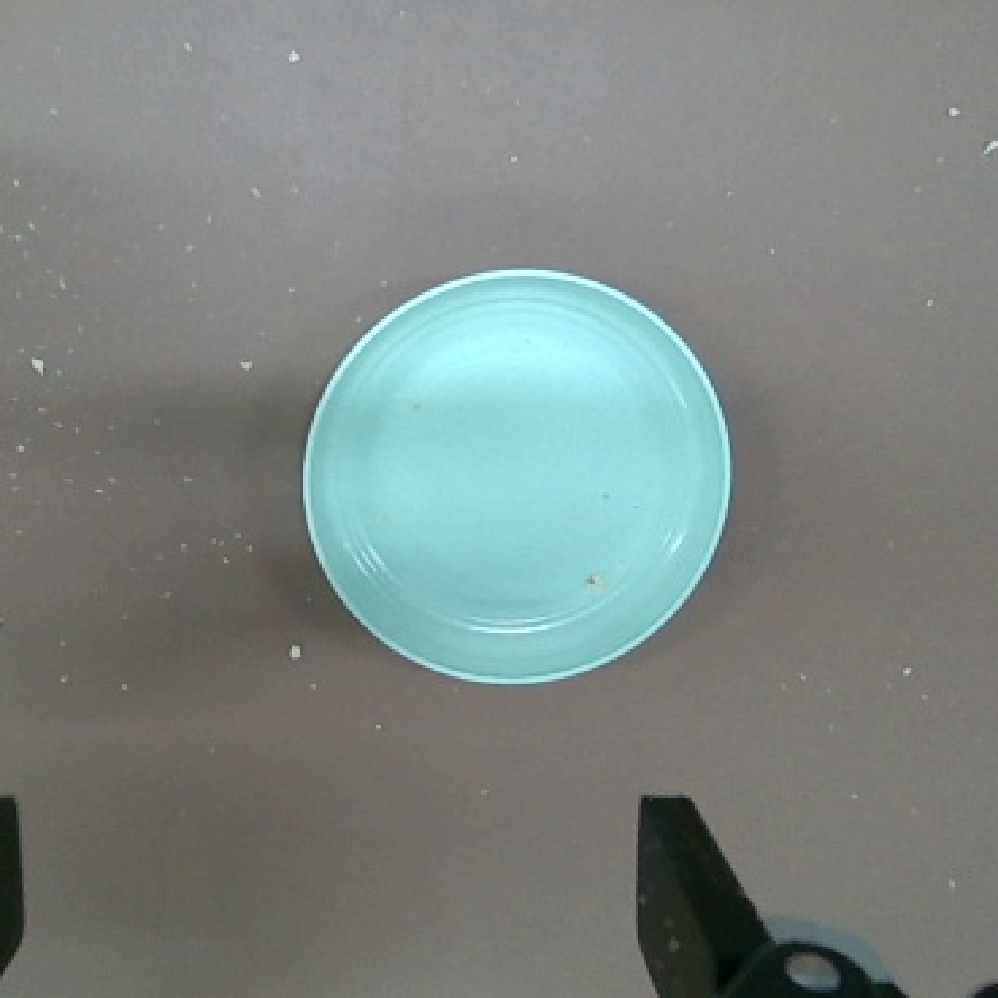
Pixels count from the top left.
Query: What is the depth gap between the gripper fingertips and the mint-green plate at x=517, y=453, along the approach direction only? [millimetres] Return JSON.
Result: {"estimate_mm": 341}
